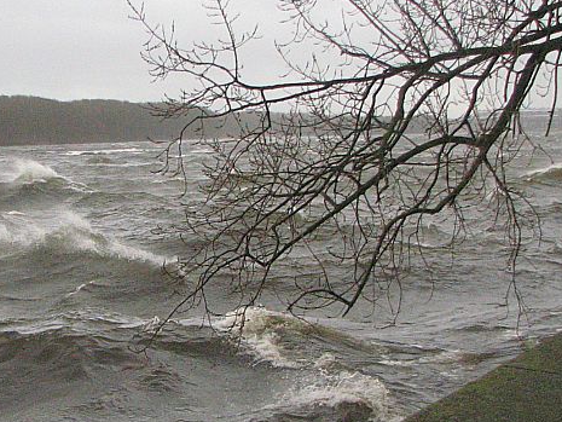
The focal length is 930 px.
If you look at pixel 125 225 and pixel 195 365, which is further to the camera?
pixel 125 225

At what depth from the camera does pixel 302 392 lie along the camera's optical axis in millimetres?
8337

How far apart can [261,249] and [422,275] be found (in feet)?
32.6

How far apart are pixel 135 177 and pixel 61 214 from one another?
12884 millimetres

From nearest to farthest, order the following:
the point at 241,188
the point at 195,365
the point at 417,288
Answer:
the point at 241,188
the point at 195,365
the point at 417,288

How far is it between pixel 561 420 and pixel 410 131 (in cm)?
267

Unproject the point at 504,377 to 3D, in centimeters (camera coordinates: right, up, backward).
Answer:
(77, -58, -340)

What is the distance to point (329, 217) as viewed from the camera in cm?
464

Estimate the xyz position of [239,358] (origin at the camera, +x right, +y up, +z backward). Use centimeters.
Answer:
(-42, -149, -949)

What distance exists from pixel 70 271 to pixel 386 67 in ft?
38.0

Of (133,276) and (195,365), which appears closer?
(195,365)

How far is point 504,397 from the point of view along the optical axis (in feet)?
10.4

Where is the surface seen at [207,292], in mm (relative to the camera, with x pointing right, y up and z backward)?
(-1074, -1170, -13494)

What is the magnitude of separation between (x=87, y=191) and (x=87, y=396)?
2261 centimetres

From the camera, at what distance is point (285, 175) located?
4.78 m

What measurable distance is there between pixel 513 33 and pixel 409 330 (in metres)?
6.59

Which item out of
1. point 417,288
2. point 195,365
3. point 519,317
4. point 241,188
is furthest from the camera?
point 417,288

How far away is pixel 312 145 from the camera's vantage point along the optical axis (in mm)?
4983

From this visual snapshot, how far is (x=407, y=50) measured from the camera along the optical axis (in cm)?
488

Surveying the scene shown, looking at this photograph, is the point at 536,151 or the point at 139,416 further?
the point at 139,416

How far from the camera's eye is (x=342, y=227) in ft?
17.2

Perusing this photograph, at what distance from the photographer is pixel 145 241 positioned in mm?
18887

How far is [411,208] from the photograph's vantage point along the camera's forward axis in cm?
483
